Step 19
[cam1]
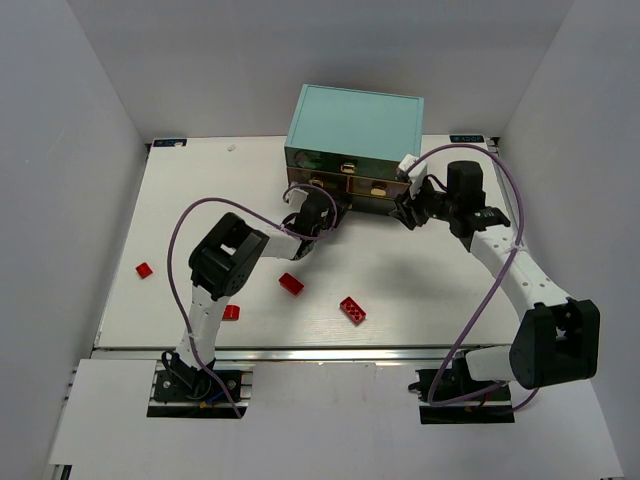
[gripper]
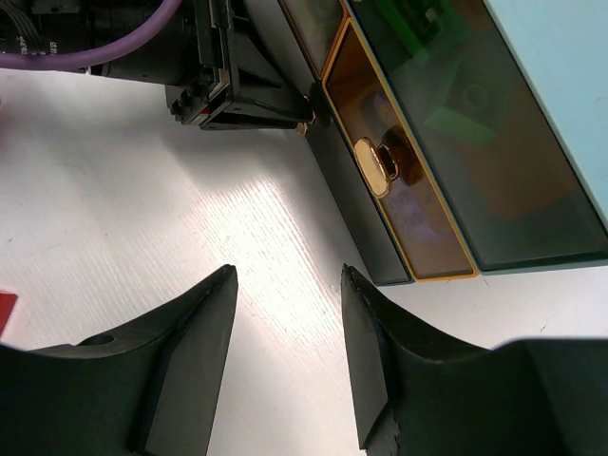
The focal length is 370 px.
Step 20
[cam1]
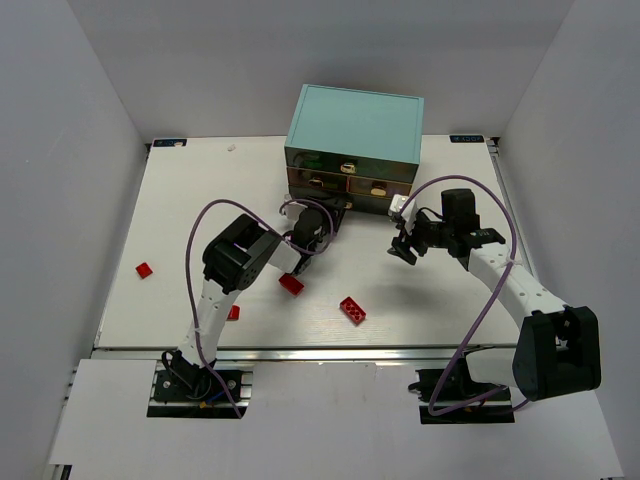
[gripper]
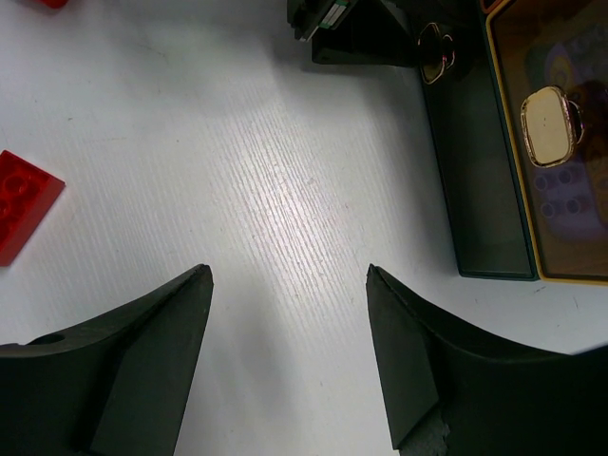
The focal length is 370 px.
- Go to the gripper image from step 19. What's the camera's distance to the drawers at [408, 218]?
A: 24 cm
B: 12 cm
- A
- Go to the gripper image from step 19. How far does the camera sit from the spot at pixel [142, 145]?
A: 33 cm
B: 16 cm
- A
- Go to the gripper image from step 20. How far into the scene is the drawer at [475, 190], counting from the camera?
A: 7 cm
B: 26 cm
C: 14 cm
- B
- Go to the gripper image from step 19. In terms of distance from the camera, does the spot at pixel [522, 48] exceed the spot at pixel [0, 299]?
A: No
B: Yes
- A
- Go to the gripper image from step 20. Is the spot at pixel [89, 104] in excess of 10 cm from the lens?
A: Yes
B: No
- A
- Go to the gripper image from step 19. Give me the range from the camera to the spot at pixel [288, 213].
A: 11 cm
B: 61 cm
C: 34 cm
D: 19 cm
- C
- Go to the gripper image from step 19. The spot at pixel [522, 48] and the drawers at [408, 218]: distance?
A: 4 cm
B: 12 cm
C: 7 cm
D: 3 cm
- B
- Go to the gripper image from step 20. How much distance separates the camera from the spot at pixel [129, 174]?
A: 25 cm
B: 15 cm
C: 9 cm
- A
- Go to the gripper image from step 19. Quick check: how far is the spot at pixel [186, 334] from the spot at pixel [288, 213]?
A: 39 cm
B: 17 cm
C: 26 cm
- C
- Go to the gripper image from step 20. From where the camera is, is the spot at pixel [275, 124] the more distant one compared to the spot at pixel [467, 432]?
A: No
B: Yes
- B
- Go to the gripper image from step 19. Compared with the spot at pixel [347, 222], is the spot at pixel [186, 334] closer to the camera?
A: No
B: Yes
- B
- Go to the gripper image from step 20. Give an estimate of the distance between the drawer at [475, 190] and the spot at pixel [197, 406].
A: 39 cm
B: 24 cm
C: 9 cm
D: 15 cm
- B
